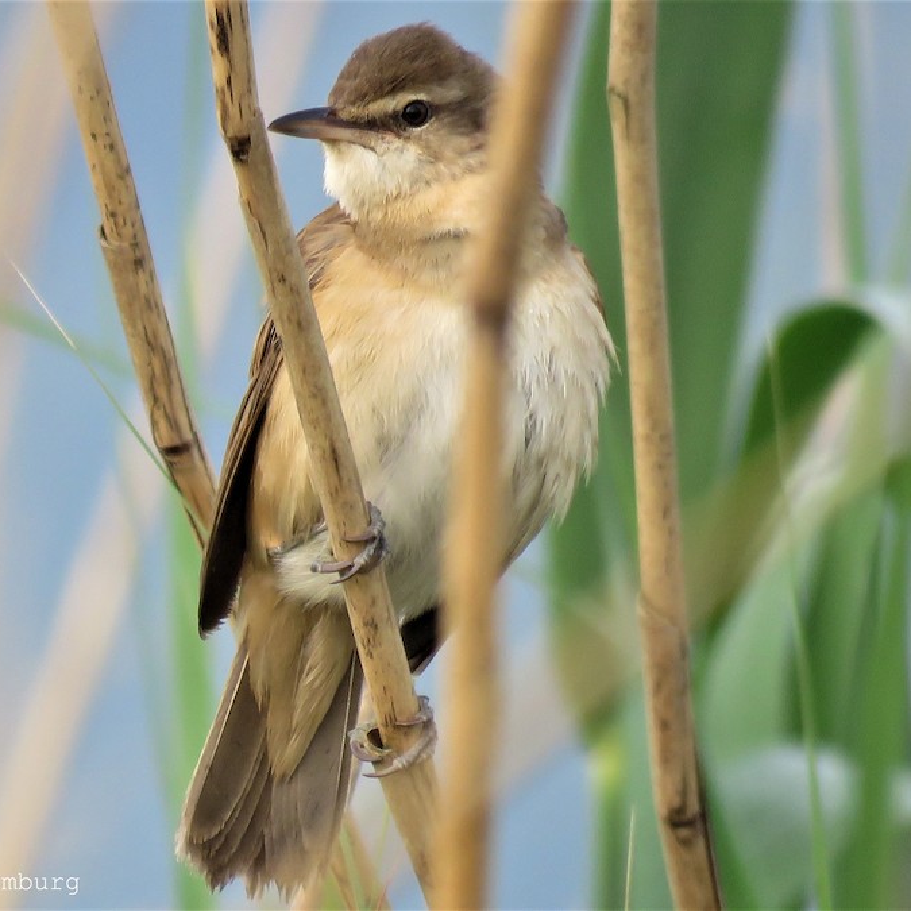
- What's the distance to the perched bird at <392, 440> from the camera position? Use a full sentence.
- In this image, the depth of the perched bird at <392, 440> is roughly 17.0 inches.
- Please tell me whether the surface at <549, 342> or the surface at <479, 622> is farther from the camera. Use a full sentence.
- Of the pair the surface at <549, 342> and the surface at <479, 622>, the one farther out is the surface at <549, 342>.
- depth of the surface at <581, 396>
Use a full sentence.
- The distance between the lens and the surface at <581, 396> is 17.2 inches.
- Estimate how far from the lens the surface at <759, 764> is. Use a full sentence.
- Seen from the camera, the surface at <759, 764> lies at a depth of 15.8 inches.
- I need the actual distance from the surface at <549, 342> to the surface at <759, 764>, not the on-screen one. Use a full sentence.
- In the real scene, the surface at <549, 342> and the surface at <759, 764> are separated by 3.5 inches, point to point.
